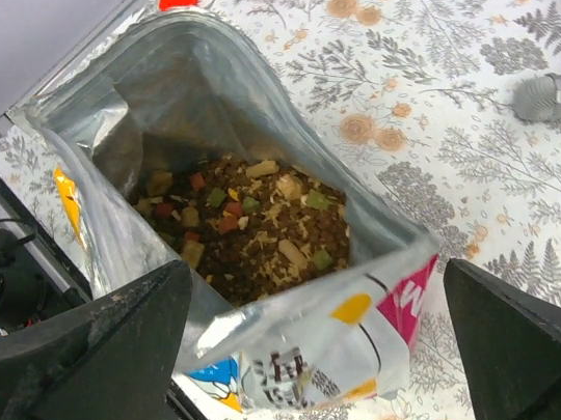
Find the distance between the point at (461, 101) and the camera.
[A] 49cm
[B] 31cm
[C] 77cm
[A]
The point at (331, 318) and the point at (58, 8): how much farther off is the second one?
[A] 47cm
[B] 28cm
[A]
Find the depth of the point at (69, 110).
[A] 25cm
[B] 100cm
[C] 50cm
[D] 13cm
[A]
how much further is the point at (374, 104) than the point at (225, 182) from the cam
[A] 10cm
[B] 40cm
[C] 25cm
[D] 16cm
[D]
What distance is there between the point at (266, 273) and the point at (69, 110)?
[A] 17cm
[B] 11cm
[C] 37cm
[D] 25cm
[A]
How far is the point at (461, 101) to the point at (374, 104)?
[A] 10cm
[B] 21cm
[A]
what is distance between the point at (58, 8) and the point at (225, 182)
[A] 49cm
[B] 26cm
[A]
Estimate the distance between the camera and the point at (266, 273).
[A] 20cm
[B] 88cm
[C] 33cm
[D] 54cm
[C]
